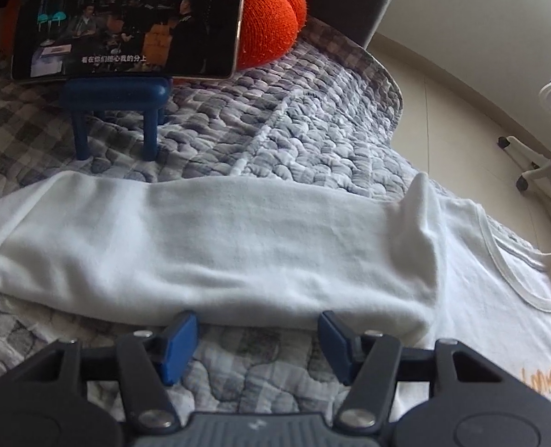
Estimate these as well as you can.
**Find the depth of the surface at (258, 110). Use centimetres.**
Around 30.7 cm.

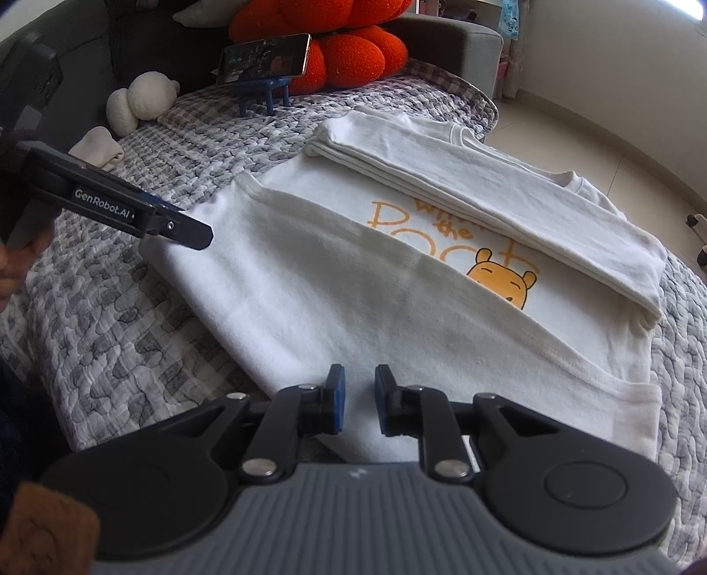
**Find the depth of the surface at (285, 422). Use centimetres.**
Around 7.5 cm.

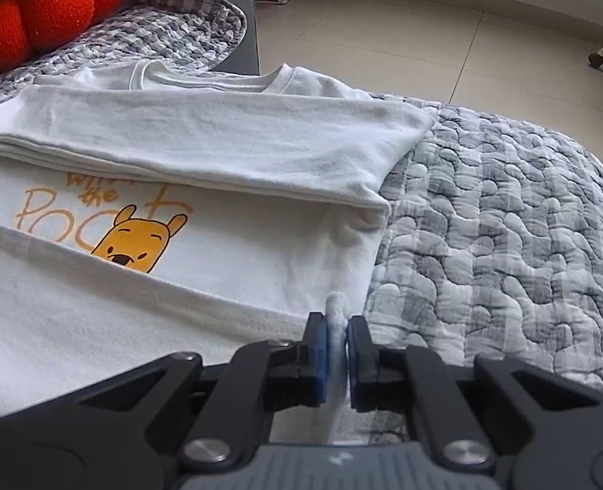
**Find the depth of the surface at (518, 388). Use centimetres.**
Around 7.0 cm.

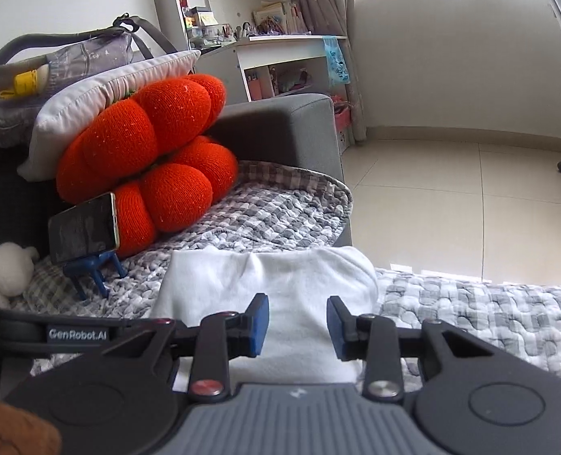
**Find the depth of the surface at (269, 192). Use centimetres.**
Around 54.0 cm.

